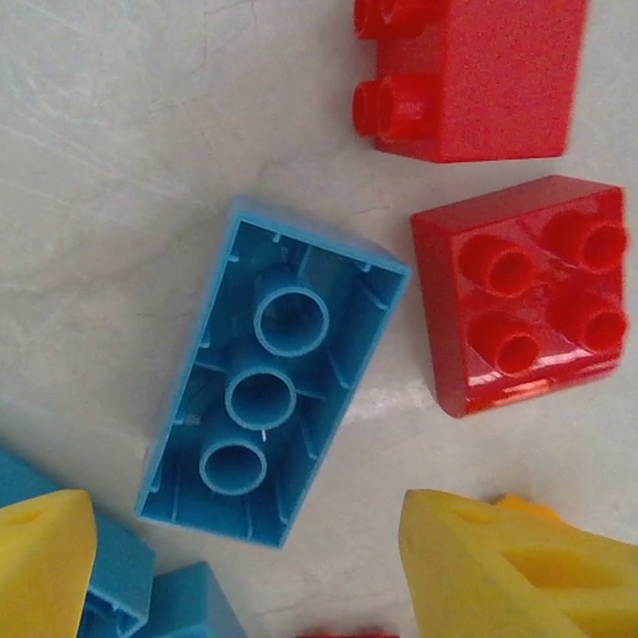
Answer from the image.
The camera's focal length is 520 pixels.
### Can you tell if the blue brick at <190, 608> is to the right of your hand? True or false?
false

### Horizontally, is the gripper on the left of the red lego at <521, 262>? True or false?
true

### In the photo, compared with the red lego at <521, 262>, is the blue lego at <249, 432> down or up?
down

